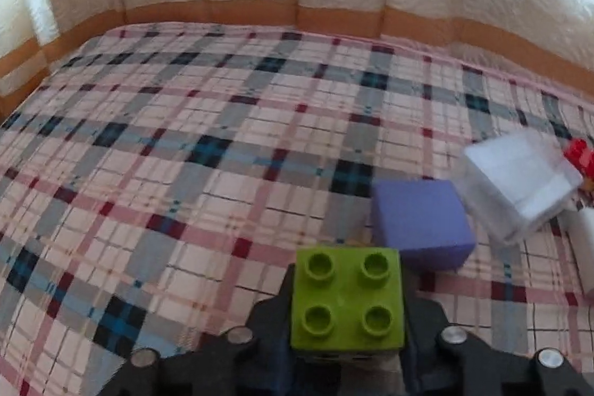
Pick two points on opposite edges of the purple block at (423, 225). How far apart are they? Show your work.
Actual size: about 4.2 cm
Endpoints: (423, 179), (423, 272)
Size in the image = 272 - 179 = 93 px
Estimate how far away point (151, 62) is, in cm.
23.8
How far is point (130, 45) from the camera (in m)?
0.261
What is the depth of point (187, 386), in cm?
6.2
